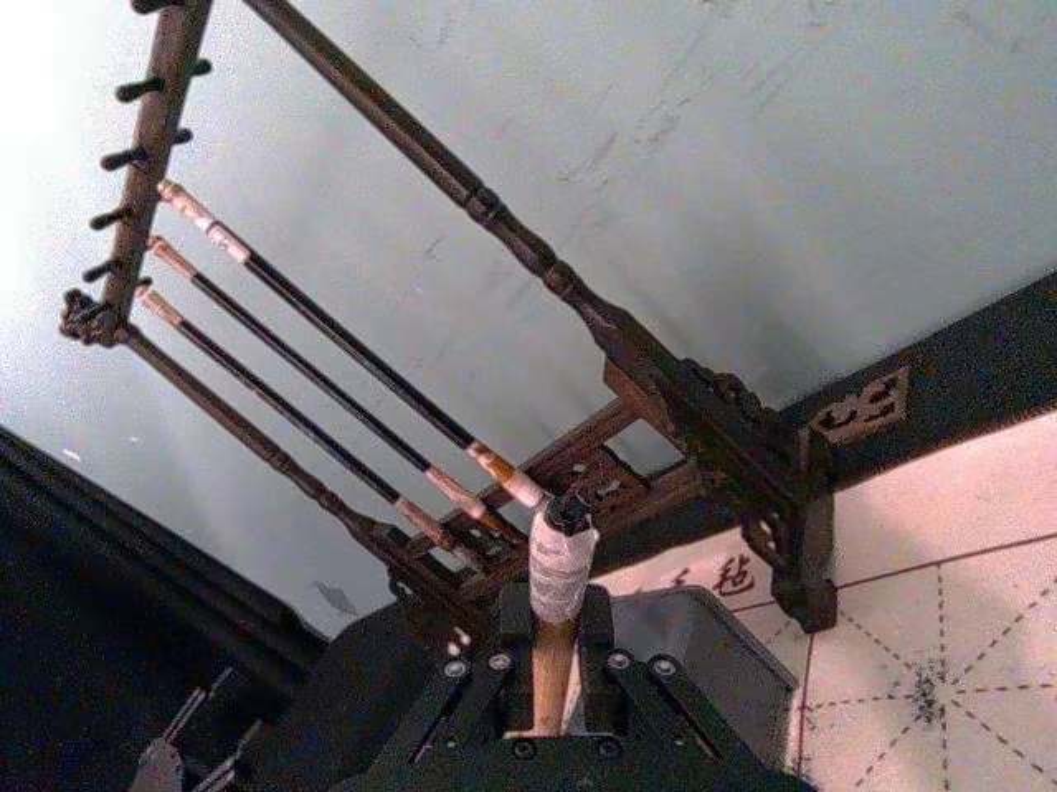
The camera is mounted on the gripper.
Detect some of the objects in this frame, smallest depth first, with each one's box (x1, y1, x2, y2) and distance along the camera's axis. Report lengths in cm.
- calligraphy practice mat: [598, 414, 1057, 792], 20.3 cm
- dark wooden brush rack: [61, 0, 836, 634], 27.3 cm

